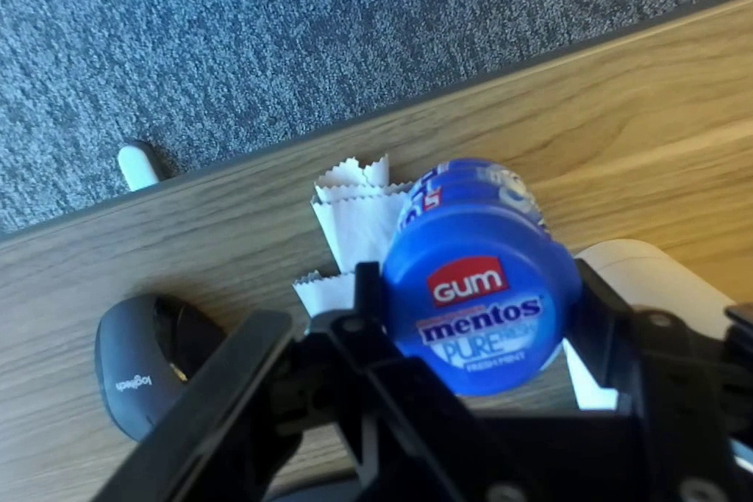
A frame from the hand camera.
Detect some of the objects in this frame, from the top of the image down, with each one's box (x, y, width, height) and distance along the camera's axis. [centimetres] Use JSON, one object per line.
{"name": "white plastic object", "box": [118, 142, 44, 49], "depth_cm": 100.9}
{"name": "white paper wrapper", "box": [315, 155, 74, 33], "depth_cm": 24.4}
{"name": "white paper wrapper", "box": [315, 182, 98, 21], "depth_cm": 24.5}
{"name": "white paper wrapper", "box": [313, 192, 95, 81], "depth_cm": 25.2}
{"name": "white paper wrapper", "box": [293, 270, 62, 47], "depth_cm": 26.5}
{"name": "black computer mouse", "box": [94, 294, 131, 147], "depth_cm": 25.9}

